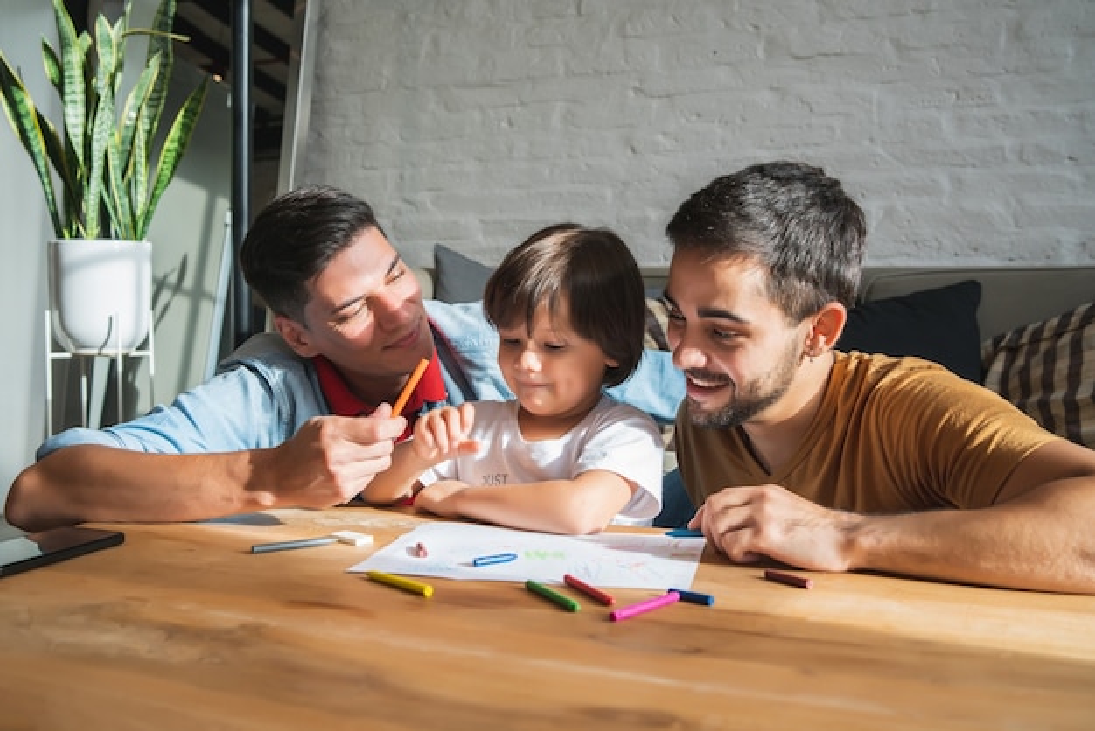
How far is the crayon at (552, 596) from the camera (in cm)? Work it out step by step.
Edge pixels: (525, 581), (579, 610)
True size across the line of sight ≈ 5.0 cm
Apparent size = √((579 - 525)² + (610 - 581)²) = 61 px
Focal length ≈ 890 px
Distance = focal length · true size / apparent size = 890 · 5.0 / 61 = 73.0 cm
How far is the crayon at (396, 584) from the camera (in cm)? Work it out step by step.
Edge pixels: (365, 572), (433, 593)
True size across the line of sight ≈ 6.1 cm
Apparent size = √((433 - 365)² + (593 - 572)²) = 71 px
Distance = focal length · true size / apparent size = 890 · 6.1 / 71 = 76.5 cm
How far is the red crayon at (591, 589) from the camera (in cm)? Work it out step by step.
Edge pixels: (563, 576), (614, 604)
True size across the line of sight ≈ 4.9 cm
Apparent size = √((614 - 563)² + (604 - 576)²) = 58 px
Distance = focal length · true size / apparent size = 890 · 4.9 / 58 = 75.2 cm
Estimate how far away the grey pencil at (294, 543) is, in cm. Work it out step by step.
Edge pixels: (250, 549), (337, 539)
True size across the line of sight ≈ 8.9 cm
Apparent size = √((337 - 250)² + (549 - 539)²) = 88 px
Distance = focal length · true size / apparent size = 890 · 8.9 / 88 = 90.0 cm
